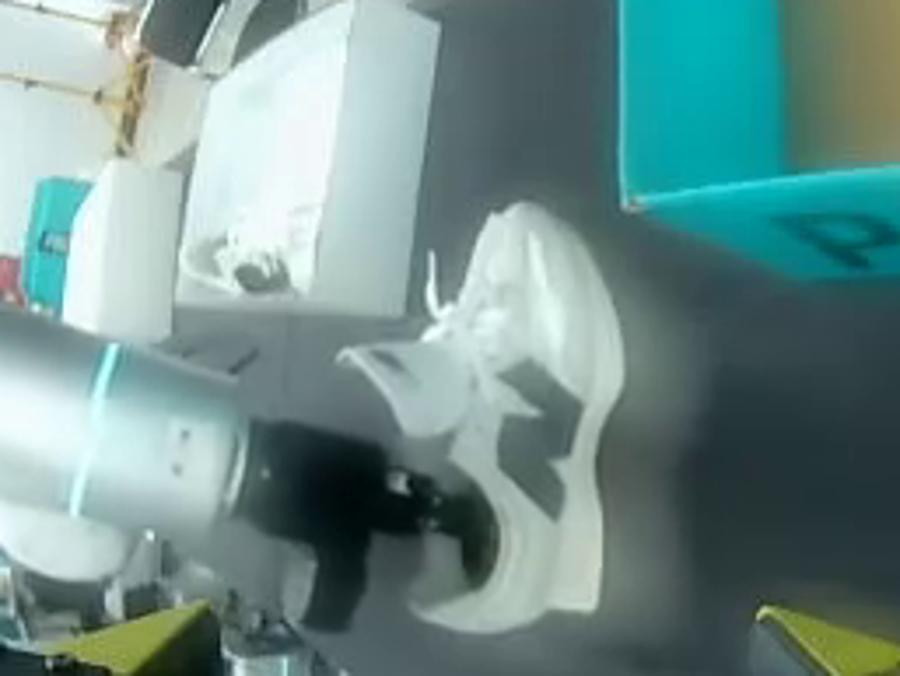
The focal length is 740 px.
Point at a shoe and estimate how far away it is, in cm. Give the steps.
Pixel: (513, 376)
Edges: (462, 283), (560, 608)
Apparent size = √((560 - 462)² + (608 - 283)²) = 339 px
Physical size ≈ 22.4 cm
Distance = focal length · physical size / apparent size = 740 · 22.4 / 339 = 48.9 cm
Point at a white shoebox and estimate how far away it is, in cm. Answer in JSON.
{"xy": [264, 176], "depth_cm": 75.6}
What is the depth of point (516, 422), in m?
0.448
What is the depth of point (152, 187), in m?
1.199
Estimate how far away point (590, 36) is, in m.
0.526
